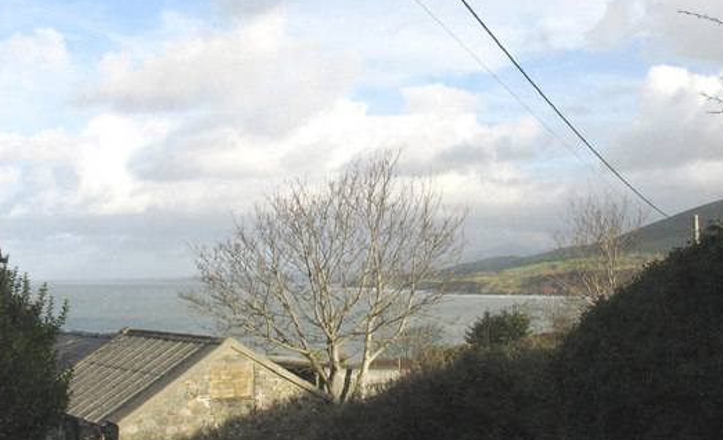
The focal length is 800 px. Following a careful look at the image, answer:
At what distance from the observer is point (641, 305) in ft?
25.0

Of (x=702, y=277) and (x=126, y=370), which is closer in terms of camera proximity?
(x=702, y=277)

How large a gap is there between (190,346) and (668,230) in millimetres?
46474

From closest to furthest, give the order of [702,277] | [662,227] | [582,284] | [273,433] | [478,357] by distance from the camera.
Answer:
1. [702,277]
2. [478,357]
3. [273,433]
4. [582,284]
5. [662,227]

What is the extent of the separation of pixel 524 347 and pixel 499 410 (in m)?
4.33

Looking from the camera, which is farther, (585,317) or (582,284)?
(582,284)

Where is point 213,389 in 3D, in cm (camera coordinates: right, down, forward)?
(-380, 437, 2067)

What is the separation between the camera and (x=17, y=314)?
9.85m

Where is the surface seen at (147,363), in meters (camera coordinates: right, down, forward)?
(-5.92, 3.97, 22.26)

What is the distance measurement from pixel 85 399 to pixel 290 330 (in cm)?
583

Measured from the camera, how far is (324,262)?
2300cm

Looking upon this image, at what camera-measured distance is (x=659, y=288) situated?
7.47 meters

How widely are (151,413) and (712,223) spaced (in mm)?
15367

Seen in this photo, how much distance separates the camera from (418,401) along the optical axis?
1090 cm

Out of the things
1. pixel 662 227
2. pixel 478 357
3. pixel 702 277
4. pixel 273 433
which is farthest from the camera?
pixel 662 227

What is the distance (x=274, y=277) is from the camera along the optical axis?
23262 mm

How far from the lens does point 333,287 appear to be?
23640mm

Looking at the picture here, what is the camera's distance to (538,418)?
346 inches

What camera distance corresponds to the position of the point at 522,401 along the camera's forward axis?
9.95m

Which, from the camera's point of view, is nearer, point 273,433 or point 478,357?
point 478,357

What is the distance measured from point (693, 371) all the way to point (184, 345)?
57.8 ft

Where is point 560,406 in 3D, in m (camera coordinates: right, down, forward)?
(2.05, 1.92, 8.15)

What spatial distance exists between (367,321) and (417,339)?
173 inches
